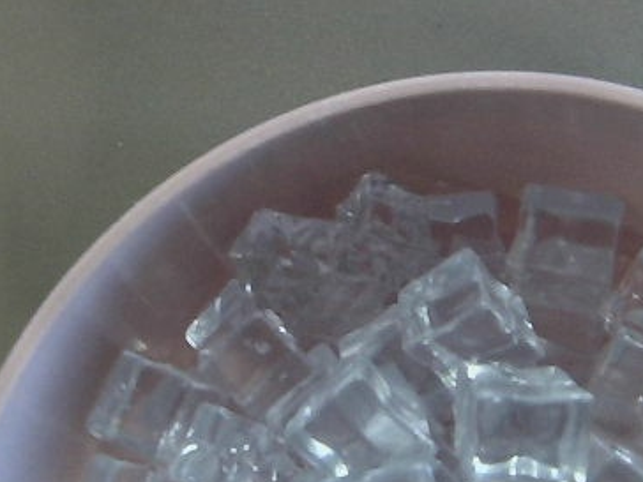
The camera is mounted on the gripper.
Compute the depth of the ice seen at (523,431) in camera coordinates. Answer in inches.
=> About 7.2 inches.
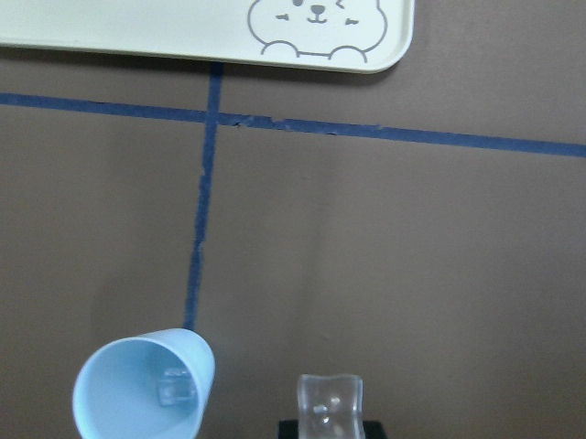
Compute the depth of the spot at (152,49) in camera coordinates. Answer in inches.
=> About 13.7 inches.
